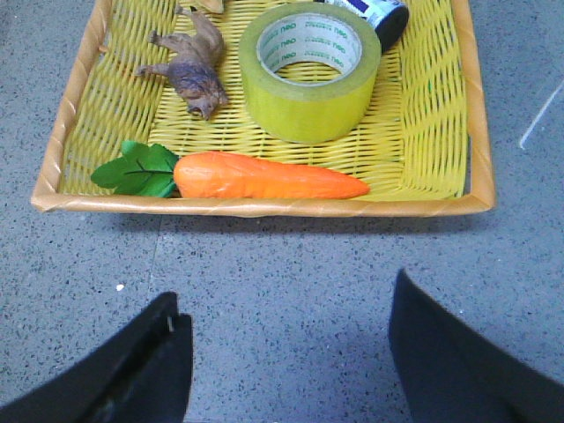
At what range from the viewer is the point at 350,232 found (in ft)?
1.073

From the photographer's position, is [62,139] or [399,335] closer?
[399,335]

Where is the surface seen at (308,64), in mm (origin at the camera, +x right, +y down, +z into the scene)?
(27, -126, 403)

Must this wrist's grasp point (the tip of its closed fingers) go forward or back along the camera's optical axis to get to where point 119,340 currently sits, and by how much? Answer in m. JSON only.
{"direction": "back", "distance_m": 0.029}

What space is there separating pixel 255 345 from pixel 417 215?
0.136 meters

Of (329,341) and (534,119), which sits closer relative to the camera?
(329,341)

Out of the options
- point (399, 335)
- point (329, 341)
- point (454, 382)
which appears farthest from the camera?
point (329, 341)

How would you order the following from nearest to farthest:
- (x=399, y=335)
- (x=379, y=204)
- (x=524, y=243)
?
(x=399, y=335), (x=379, y=204), (x=524, y=243)

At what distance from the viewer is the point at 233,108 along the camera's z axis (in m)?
0.379

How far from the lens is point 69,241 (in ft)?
1.090

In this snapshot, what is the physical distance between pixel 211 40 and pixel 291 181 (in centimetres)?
16.6

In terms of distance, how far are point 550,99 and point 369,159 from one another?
0.174m

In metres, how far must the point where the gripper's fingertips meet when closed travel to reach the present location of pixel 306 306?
0.191

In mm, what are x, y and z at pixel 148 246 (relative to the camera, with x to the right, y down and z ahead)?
(-99, 34, 328)

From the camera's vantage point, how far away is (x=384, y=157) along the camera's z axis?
0.348m

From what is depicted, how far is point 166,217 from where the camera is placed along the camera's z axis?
0.339 meters

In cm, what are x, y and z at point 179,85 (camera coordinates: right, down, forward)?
(-8.2, -9.4, 35.5)

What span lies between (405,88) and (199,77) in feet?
0.579

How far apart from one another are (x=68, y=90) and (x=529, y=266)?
354 mm

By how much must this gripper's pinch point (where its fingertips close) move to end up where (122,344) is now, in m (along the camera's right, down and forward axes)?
(-0.034, -0.004, -0.031)

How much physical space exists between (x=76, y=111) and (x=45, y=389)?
11.02 inches

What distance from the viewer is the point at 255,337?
0.295 meters

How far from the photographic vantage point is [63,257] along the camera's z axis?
1.072 feet

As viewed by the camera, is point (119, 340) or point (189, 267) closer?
point (119, 340)

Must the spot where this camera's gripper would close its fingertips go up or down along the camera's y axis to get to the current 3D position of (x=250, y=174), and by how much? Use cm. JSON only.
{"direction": "up", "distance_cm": 5.1}

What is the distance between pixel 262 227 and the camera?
33.2cm

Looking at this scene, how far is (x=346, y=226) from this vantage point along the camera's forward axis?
12.97 inches
